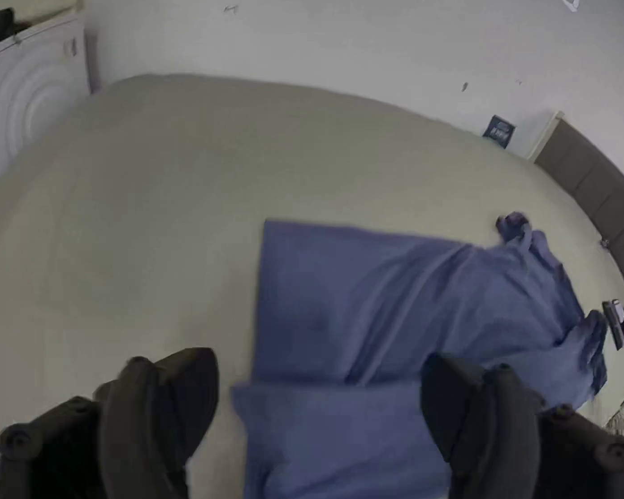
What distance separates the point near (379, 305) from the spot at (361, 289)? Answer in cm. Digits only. 2.8
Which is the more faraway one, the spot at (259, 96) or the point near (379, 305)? spot at (259, 96)
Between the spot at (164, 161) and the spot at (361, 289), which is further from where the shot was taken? spot at (164, 161)
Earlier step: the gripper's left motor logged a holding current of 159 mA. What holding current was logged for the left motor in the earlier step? The left motor's logged holding current was 159 mA.
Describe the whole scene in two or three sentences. A piece of blue fabric lies partly folded and wrinkled on a wide, pale beige surface. Two dark gripper parts reach in from the bottom of the view. Behind the surface there is a light-coloured wall, with a white object at the upper left and a grey panelled object at the right.
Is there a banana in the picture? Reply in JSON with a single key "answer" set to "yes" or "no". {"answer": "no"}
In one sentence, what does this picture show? It shows a robot or hand-held gripper's view of a rumpled blue cloth on a pale surface.
